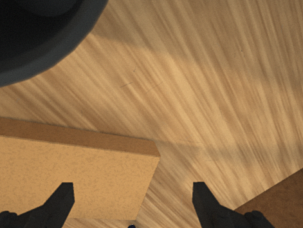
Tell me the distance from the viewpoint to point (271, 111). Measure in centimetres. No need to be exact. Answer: 21 centimetres.
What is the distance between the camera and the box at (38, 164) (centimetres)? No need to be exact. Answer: 15 centimetres.
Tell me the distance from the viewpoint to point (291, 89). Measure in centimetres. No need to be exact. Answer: 21 centimetres.
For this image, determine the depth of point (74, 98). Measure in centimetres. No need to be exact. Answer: 16 centimetres.
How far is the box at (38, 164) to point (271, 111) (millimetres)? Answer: 218 millimetres.
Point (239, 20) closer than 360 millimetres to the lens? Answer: Yes.
